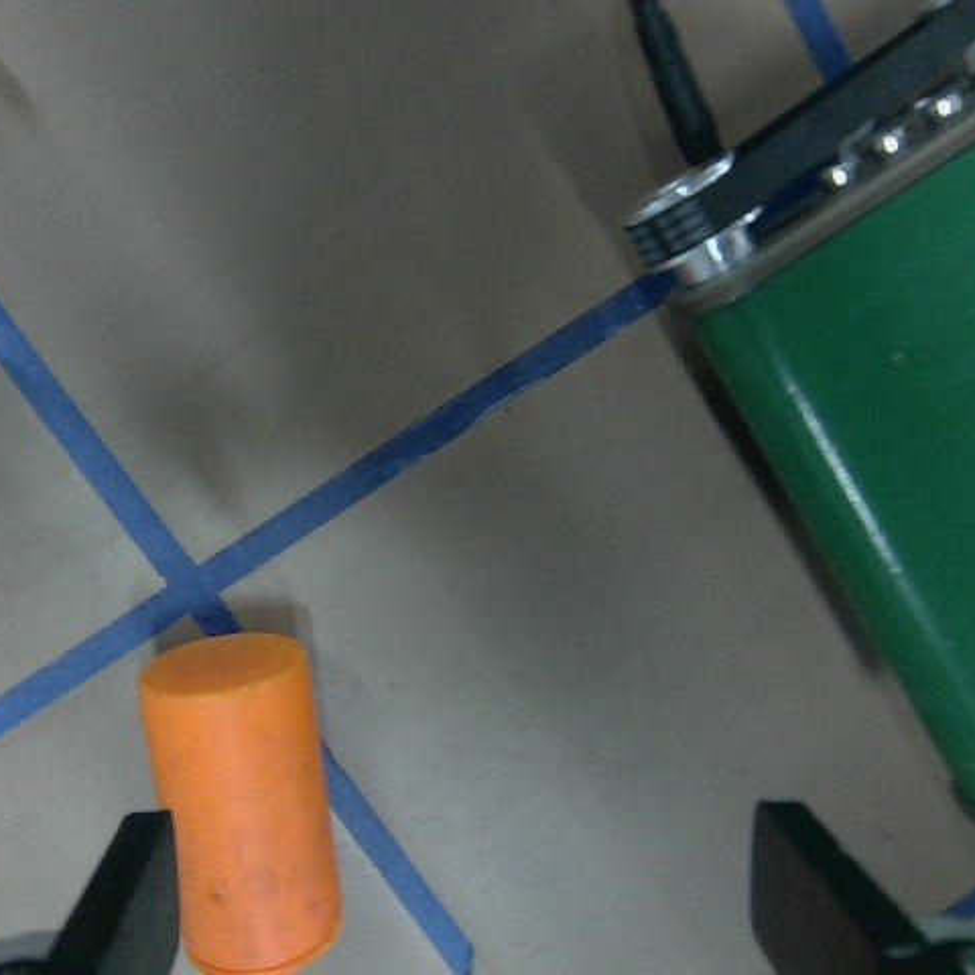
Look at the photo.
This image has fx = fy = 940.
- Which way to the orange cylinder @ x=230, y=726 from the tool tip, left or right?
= left
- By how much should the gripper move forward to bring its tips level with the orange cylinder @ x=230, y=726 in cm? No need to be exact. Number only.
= 8
